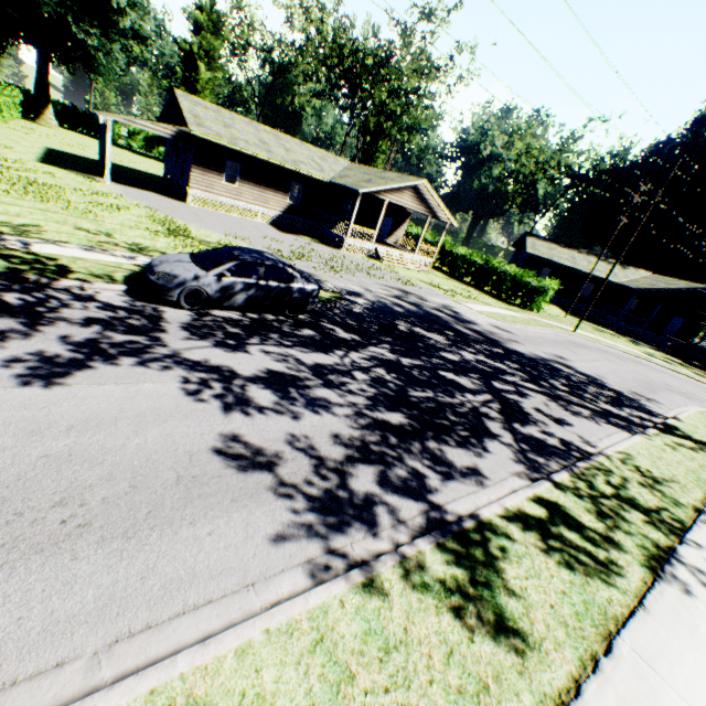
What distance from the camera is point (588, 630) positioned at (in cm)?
449

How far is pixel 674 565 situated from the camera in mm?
6156

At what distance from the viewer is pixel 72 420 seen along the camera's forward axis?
5.03m

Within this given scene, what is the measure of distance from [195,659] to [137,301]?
325 inches

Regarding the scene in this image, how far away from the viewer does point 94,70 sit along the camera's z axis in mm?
40344

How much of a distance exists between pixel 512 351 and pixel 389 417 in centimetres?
1068

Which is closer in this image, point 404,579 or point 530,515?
point 404,579

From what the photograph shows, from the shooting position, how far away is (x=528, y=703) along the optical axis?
355cm

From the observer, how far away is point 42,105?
43.4 metres

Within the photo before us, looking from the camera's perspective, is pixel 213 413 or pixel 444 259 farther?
pixel 444 259

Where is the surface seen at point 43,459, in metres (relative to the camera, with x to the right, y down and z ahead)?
(-3.83, 1.32, 4.37)

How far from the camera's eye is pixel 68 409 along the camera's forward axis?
204 inches

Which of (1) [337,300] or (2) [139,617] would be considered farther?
(1) [337,300]

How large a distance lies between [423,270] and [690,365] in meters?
24.6

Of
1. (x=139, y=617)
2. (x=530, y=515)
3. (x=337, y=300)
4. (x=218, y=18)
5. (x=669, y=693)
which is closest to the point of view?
(x=139, y=617)

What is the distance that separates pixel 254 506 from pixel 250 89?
89.4 metres

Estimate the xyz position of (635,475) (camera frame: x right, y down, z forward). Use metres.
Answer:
(6.98, 3.03, 8.70)

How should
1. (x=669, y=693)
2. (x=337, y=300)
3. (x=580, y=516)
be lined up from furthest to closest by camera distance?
(x=337, y=300) > (x=580, y=516) > (x=669, y=693)

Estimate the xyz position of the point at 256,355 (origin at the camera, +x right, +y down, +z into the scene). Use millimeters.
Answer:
(-2292, 65, 8383)

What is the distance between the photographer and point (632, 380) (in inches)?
734

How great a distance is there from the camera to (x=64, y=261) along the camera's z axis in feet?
31.1

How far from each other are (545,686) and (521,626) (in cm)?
57

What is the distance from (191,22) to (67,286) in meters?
53.3
